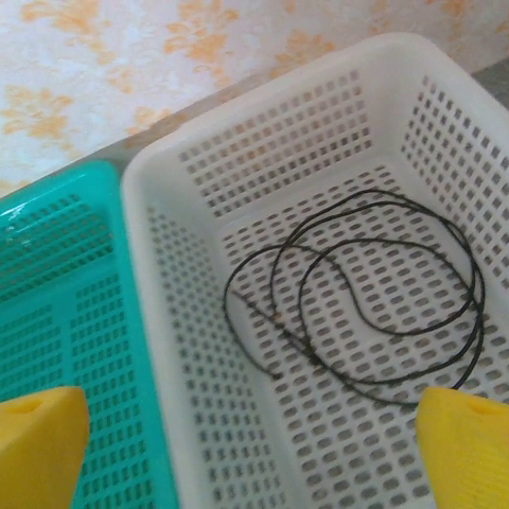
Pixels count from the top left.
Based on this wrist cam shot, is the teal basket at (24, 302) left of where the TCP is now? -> yes
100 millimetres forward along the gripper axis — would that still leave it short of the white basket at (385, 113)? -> yes
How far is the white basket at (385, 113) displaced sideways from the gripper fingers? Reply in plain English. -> Approximately 117 millimetres right.
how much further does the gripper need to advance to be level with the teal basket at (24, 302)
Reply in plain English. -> 304 millimetres in the pointing direction.
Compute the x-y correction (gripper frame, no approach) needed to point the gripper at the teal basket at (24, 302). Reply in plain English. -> Go 243 millimetres left and 170 millimetres down.
